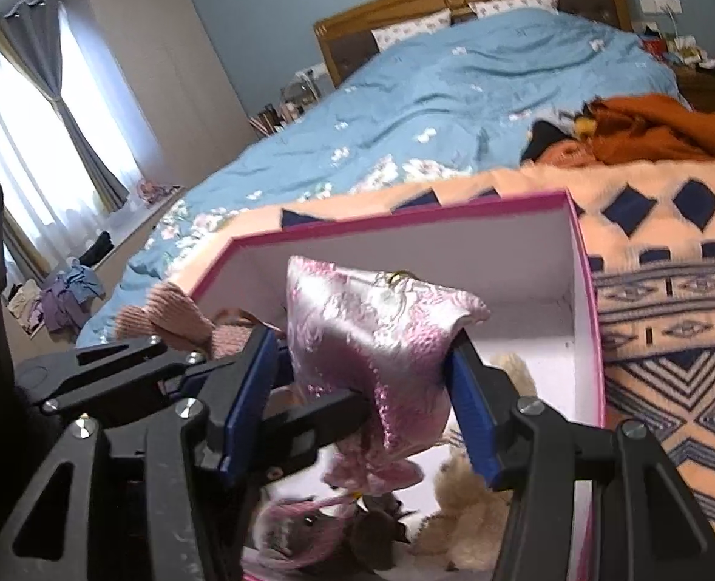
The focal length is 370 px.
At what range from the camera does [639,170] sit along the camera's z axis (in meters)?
0.314

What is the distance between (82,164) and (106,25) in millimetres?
942

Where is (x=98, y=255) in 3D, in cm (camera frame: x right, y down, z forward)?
(-159.2, -16.0, 189.7)

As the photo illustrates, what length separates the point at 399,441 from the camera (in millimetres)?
110

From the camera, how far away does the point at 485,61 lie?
44.74 inches

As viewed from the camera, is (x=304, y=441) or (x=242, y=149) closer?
(x=304, y=441)

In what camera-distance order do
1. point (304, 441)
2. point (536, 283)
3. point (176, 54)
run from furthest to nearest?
point (176, 54)
point (536, 283)
point (304, 441)

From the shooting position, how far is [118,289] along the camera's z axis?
3.384 ft

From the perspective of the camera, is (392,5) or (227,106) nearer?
(392,5)

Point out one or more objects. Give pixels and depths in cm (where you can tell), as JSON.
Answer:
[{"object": "pink brocade drawstring pouch", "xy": [378, 340], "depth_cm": 10.6}, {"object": "open pink-rimmed white box", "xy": [578, 249]}, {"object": "blue-quilted bed", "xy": [463, 104], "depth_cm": 94.4}]

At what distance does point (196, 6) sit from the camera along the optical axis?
2009 mm

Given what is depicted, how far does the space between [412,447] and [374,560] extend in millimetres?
93

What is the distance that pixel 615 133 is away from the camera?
42.3cm

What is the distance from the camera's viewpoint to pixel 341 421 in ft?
0.374

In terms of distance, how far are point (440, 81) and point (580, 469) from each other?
4.139ft

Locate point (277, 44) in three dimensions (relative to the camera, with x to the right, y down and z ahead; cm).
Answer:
(-54.3, -162.2, 206.3)

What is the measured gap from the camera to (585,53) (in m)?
0.967

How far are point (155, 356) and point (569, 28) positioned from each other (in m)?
1.693
